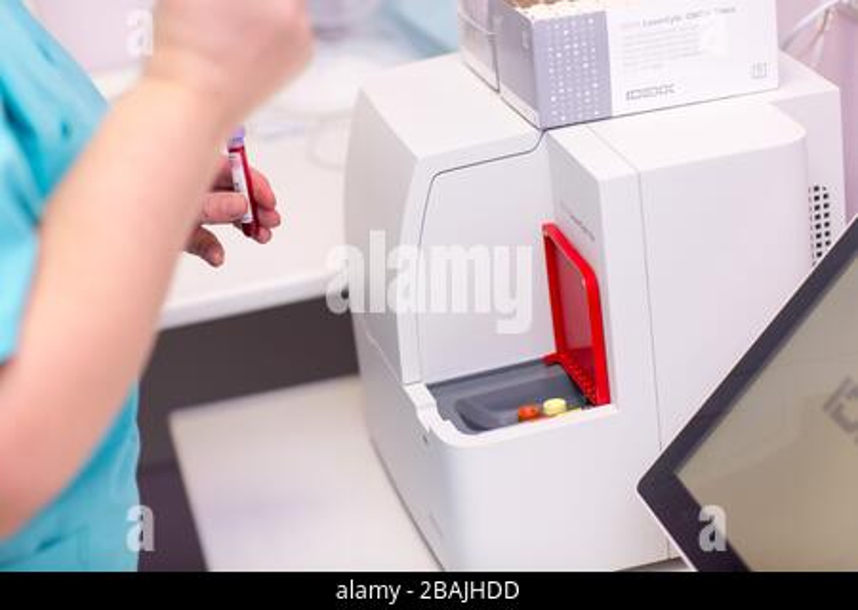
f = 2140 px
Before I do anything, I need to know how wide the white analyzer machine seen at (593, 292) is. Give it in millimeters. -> 317 mm
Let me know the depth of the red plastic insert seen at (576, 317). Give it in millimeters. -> 1556 mm
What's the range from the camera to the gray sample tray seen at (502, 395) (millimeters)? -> 1578 mm
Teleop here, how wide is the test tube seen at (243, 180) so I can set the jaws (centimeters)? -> 1.3 cm
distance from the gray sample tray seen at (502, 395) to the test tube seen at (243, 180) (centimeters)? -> 26.9 cm
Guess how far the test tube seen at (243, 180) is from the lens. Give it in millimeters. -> 1448 mm
